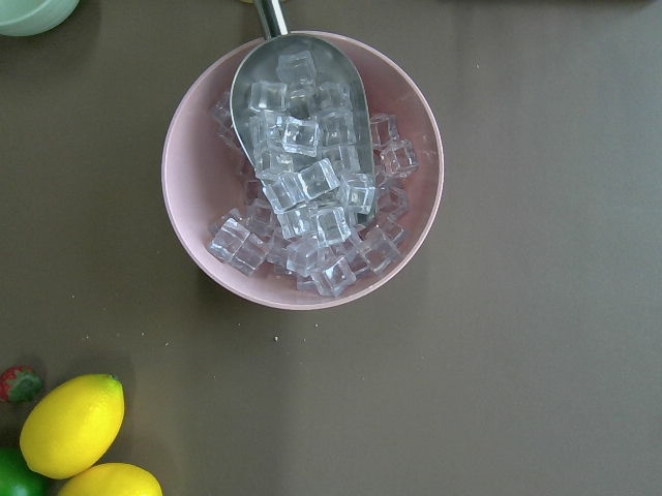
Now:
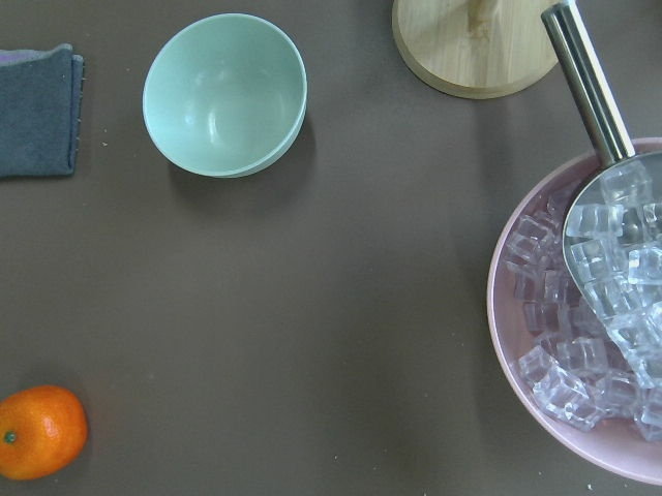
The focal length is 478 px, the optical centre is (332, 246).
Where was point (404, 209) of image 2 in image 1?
[168, 90]
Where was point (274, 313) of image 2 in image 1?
[39, 167]
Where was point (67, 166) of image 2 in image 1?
out of view
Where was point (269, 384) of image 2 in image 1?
[24, 229]
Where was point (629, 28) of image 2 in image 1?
out of view
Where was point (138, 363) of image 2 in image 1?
out of view
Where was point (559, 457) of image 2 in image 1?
[256, 312]
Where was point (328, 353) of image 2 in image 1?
[80, 208]
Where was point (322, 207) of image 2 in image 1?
[96, 78]
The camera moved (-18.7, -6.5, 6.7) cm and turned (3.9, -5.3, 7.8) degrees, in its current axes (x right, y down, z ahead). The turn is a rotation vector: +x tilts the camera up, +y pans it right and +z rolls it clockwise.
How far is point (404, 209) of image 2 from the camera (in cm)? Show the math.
In image 1: (168, 90)
Lens distortion: small
With the camera's turn undone = (168, 90) rotated by (-3.9, 5.3, -7.8) degrees = (202, 149)
Disparity in x = 202 - 404 = -202 px
Pixels from centre = 202 - 332 = -130 px
Depth = (focal length · move right - pixels from centre · move ahead) / disparity = (478 · (-18.7) - (-130) · 6.7) / (-202) = (-8938.6 - (-871)) / (-202) = -8067.6 / (-202) = 39.9 cm
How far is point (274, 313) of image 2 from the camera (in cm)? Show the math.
In image 1: (39, 167)
Lens distortion: small
With the camera's turn undone = (39, 167) rotated by (-3.9, 5.3, -7.8) degrees = (93, 238)
Disparity in x = 93 - 274 = -181 px
Pixels from centre = 93 - 332 = -239 px
Depth = (focal length · move right - pixels from centre · move ahead) / disparity = (478 · (-18.7) - (-239) · 6.7) / (-181) = (-8938.6 - (-1601.3)) / (-181) = -7337.3 / (-181) = 40.5 cm
